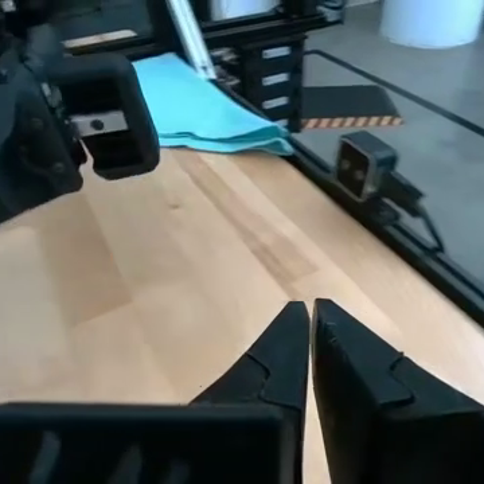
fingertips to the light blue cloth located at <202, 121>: 41.3 centimeters
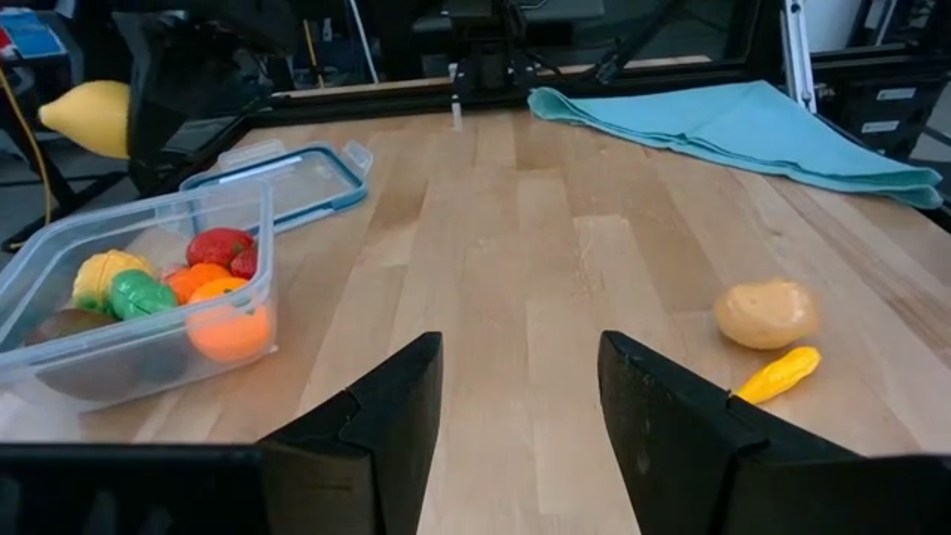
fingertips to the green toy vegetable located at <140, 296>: 29.6 centimeters
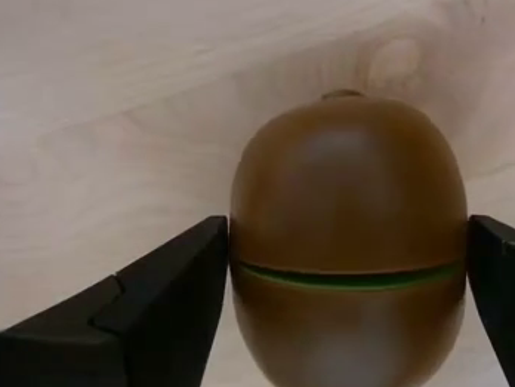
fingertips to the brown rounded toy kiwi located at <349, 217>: 2.3 centimeters
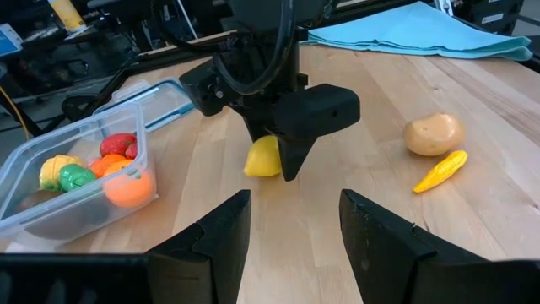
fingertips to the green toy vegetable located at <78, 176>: 29.6 centimeters
